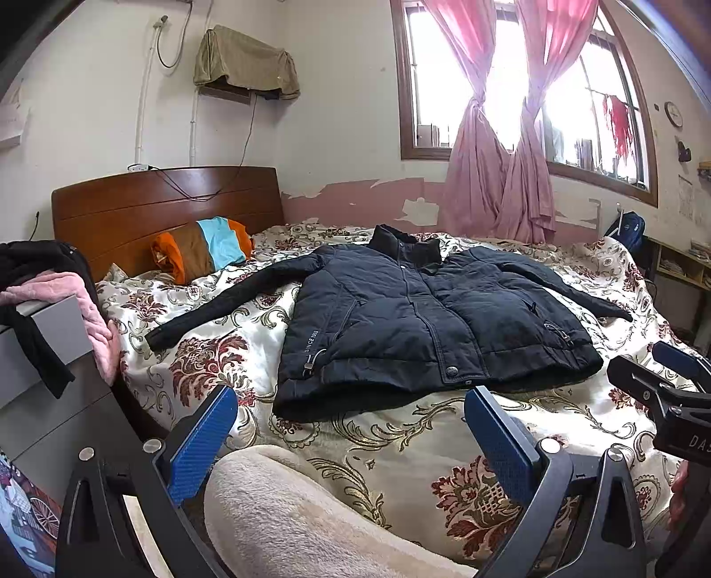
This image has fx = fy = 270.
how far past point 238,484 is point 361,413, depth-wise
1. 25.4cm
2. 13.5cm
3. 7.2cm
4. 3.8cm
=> 2
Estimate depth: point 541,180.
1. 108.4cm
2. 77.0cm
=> 1
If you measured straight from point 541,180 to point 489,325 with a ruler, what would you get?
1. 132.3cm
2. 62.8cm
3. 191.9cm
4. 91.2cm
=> 1
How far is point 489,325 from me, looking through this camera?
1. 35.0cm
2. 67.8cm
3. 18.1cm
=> 1
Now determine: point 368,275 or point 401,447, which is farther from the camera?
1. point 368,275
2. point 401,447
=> 1
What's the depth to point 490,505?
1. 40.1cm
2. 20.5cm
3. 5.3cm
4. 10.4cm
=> 2
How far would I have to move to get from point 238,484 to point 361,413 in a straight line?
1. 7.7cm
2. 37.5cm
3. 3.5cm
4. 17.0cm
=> 4
